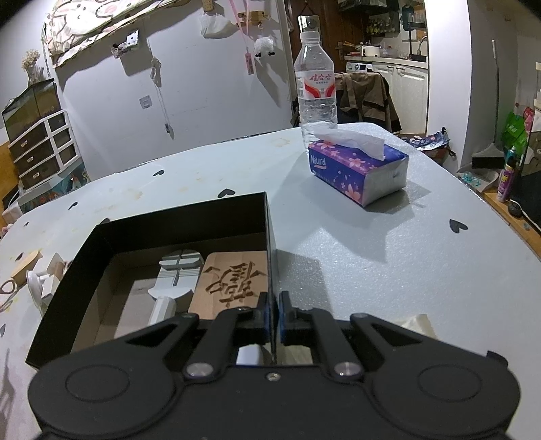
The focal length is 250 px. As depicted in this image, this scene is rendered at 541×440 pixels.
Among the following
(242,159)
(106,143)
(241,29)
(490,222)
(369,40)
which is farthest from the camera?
(369,40)

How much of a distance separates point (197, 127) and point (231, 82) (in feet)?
0.84

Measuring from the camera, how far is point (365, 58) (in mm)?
1990

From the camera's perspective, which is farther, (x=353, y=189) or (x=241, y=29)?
(x=241, y=29)

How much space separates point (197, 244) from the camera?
0.819ft

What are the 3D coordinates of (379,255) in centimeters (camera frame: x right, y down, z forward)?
(10.2, 2.0, 23.5)

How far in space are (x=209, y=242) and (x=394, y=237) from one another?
0.636 ft

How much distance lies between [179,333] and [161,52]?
3.910ft

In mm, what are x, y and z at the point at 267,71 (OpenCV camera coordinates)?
(-38, -706, 932)

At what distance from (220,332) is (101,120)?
133.5 cm

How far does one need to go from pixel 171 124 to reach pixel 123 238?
3.234 feet

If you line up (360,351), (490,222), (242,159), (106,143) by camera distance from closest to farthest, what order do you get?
(360,351), (490,222), (242,159), (106,143)

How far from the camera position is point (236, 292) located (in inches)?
7.73

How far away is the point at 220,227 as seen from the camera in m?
0.24

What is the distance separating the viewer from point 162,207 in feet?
1.22

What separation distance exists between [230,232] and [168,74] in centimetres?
103.5

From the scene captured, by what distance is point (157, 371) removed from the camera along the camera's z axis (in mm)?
50

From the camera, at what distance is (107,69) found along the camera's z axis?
2.541 ft

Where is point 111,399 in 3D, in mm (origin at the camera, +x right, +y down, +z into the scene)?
(-36, 36, 38)

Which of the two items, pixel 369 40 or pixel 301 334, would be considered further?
pixel 369 40

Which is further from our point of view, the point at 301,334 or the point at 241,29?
the point at 241,29

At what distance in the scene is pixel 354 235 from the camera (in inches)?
10.29

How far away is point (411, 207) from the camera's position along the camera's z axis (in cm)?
28.6
